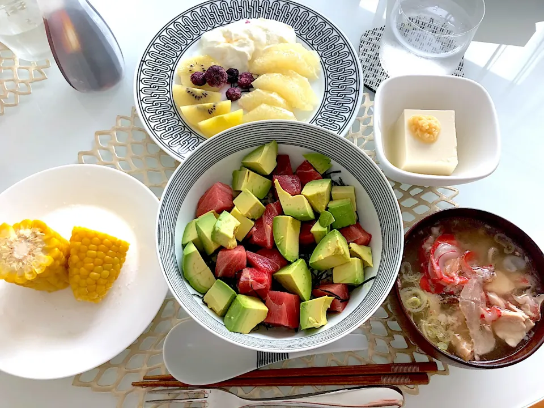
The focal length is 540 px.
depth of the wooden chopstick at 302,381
39.8 centimetres.
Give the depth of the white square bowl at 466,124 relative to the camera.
46.6 centimetres.
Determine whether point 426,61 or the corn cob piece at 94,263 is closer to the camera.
The corn cob piece at 94,263.
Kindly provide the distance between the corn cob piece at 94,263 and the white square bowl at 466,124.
32.4 centimetres.
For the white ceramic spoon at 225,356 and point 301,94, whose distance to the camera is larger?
Point 301,94.
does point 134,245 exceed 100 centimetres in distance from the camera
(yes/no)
No.
